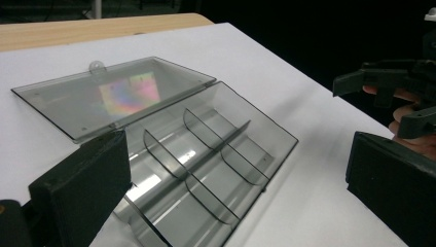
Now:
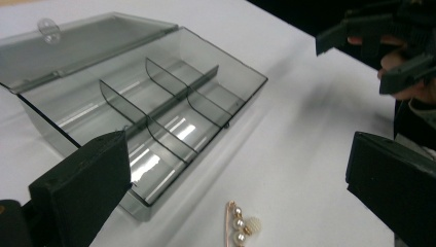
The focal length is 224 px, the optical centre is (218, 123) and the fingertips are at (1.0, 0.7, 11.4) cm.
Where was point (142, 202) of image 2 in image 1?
out of view
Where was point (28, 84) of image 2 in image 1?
[88, 135]
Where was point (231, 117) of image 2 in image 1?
[269, 180]
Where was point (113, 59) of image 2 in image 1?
[161, 111]
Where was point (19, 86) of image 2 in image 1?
[80, 137]
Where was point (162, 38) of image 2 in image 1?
[203, 91]
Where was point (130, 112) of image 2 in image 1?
[168, 162]
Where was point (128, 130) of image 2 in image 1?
[166, 181]
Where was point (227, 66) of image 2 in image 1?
[259, 122]
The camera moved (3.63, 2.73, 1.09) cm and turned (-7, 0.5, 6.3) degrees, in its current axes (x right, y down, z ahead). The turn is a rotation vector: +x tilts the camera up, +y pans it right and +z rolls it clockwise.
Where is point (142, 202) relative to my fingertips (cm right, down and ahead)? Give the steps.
In image 1: out of view, so can't triangulate
Estimated depth: about 12.9 cm
Right of the camera = (x - centre x) * depth / focal length = (142 - 218) * 12.9 / 224 = -4.4 cm
Down from the camera = (y - centre y) * depth / focal length = (202 - 123) * 12.9 / 224 = 4.5 cm
Offset = (right, down, depth) - fingertips = (-4.4, 4.5, 12.9) - (1.0, 0.7, 11.4) = (-5.4, 3.8, 1.5) cm
Is that point where the fingertips would close? no
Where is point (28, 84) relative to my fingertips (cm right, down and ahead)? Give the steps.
In image 1: (88, 135)
Lens distortion: small
With the camera's turn undone = (88, 135) rotated by (7, -0.5, -6.3) degrees = (86, 122)
Parallax in x = 86 - 28 = 58 px
Pixels from centre = 86 - 218 = -132 px
Depth = (focal length * move right - pixels from centre * move ahead) / parallax = (224 * 3.63 - (-132) * 1.09) / 58 = (813.12 - (-143.88)) / 58 = 957 / 58 = 16.5 cm
Right of the camera = (x - centre x) * depth / focal length = (28 - 218) * 16.5 / 224 = -14.0 cm
Down from the camera = (y - centre y) * depth / focal length = (84 - 123) * 16.5 / 224 = -2.9 cm
Offset = (right, down, depth) - fingertips = (-14.0, -2.9, 16.5) - (1.0, 0.7, 11.4) = (-15.0, -3.6, 5.1) cm
Is that point where the fingertips would close? no
